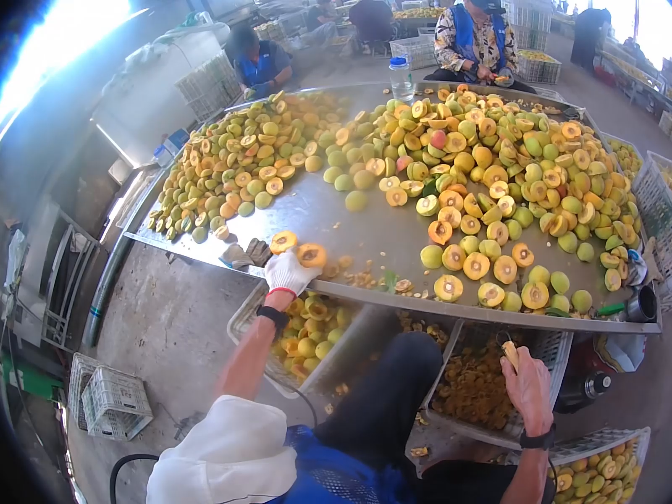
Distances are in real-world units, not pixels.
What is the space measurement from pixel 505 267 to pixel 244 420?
23.34 inches

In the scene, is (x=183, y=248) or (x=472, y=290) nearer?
(x=472, y=290)

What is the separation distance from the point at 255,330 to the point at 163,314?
1.28 m

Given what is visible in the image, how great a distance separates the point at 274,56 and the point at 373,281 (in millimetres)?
1699

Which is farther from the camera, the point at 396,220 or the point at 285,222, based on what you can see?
the point at 285,222

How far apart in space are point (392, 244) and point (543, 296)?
0.40 m

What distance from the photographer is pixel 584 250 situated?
1.483ft

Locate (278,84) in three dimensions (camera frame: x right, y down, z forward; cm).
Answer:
(-43.1, -115.4, 149.0)

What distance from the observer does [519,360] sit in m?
0.33

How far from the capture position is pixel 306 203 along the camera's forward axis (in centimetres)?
81.5

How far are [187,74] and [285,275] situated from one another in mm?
2297

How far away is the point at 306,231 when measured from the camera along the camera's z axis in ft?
2.48

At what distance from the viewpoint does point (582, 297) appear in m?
0.41

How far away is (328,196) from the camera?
0.81 m

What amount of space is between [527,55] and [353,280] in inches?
139.68

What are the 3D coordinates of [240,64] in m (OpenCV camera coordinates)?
(-0.823, -1.501, 1.577)

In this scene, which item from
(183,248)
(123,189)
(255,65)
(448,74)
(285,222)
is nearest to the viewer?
(285,222)

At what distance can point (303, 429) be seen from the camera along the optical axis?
49.7 centimetres

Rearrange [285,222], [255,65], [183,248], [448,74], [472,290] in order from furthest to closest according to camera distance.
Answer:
[255,65]
[448,74]
[183,248]
[285,222]
[472,290]

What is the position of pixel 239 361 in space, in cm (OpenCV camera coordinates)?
(-17.6, 19.3, 40.9)

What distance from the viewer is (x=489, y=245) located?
53.2 cm

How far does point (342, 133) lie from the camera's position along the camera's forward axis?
0.88 m

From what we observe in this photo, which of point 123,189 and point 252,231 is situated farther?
point 123,189
